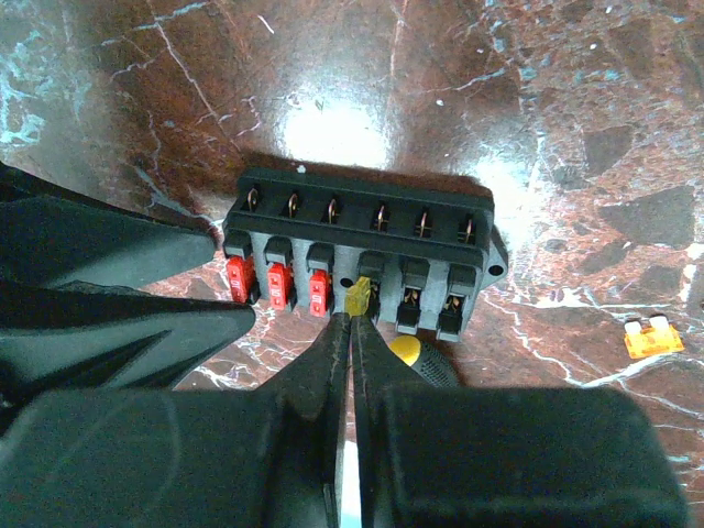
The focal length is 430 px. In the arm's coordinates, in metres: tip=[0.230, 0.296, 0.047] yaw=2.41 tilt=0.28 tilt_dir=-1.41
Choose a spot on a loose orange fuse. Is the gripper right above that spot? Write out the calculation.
Loose orange fuse: at (655, 338)
Where the gripper would land: (347, 294)
Gap right in the image ~ 0.120 m
Gap up in the image ~ -0.023 m
Image right, in the arm's axes = (cos(yaw), sin(yaw)) = (cos(2.41), sin(2.41)) = (-0.744, 0.668)
Image up, in the arm's axes = (-sin(yaw), cos(yaw)) = (-0.668, -0.744)
Move = gap right * image right + gap up * image up = 0.120 * (-0.744, 0.668) + (-0.023) * (-0.668, -0.744) = (-0.074, 0.097) m
New position = tip + move = (0.230, 0.296) + (-0.074, 0.097) = (0.156, 0.393) m
Length of the move = sqrt((-0.074)**2 + 0.097**2) = 0.122 m
Lined up (within 0.02 m)? 0.122 >= 0.02, so no
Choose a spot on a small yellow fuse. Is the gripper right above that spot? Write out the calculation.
Small yellow fuse: at (354, 295)
Where the gripper would land: (347, 294)
Gap right in the image ~ 0.004 m
Gap up in the image ~ 0.009 m
Image right, in the arm's axes = (cos(yaw), sin(yaw)) = (cos(2.41), sin(2.41)) = (-0.744, 0.668)
Image up, in the arm's axes = (-sin(yaw), cos(yaw)) = (-0.668, -0.744)
Move = gap right * image right + gap up * image up = 0.004 * (-0.744, 0.668) + 0.009 * (-0.668, -0.744) = (-0.009, -0.004) m
New position = tip + move = (0.230, 0.296) + (-0.009, -0.004) = (0.221, 0.292) m
Length of the move = sqrt((-0.009)**2 + (-0.004)**2) = 0.010 m
Lined up (within 0.02 m)? 0.010 < 0.02, so yes
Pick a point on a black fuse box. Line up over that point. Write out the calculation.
Black fuse box: at (363, 235)
Where the gripper would land: (347, 294)
Gap right in the image ~ 0.005 m
Gap up in the image ~ 0.025 m
Image right, in the arm's axes = (cos(yaw), sin(yaw)) = (cos(2.41), sin(2.41)) = (-0.744, 0.668)
Image up, in the arm's axes = (-sin(yaw), cos(yaw)) = (-0.668, -0.744)
Move = gap right * image right + gap up * image up = 0.005 * (-0.744, 0.668) + 0.025 * (-0.668, -0.744) = (-0.020, -0.015) m
New position = tip + move = (0.230, 0.296) + (-0.020, -0.015) = (0.210, 0.281) m
Length of the move = sqrt((-0.020)**2 + (-0.015)**2) = 0.025 m
Lined up before moving (within 0.02 m)? 0.025 >= 0.02, so no
